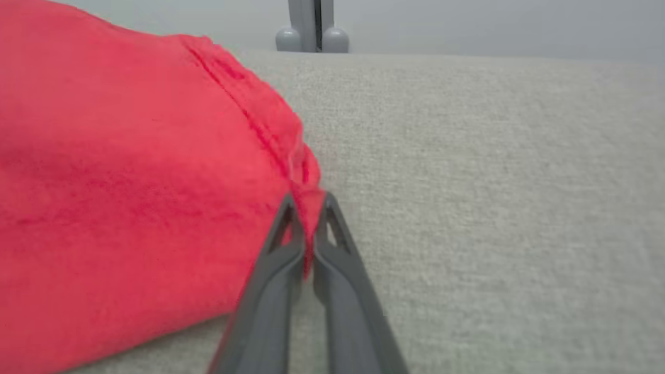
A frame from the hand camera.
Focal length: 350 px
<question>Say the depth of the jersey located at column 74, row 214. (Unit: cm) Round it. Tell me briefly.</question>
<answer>12 centimetres, roughly.</answer>
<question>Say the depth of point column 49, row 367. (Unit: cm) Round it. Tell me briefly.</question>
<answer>10 centimetres, roughly.</answer>
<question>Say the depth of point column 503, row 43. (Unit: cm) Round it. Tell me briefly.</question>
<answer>49 centimetres, roughly.</answer>
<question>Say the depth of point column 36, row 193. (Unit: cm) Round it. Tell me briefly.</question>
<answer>12 centimetres, roughly.</answer>
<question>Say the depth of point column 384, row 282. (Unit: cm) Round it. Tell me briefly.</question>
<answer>12 centimetres, roughly.</answer>
